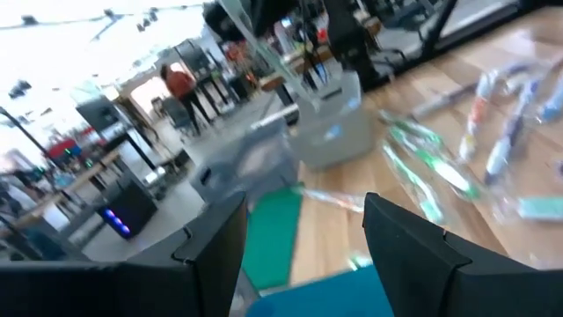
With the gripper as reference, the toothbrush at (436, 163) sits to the right.
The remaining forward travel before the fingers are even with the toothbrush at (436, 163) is 23 centimeters.
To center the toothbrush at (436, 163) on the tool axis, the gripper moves 18 centimeters right and 7 centimeters down.
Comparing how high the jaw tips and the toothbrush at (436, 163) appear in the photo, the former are lower.
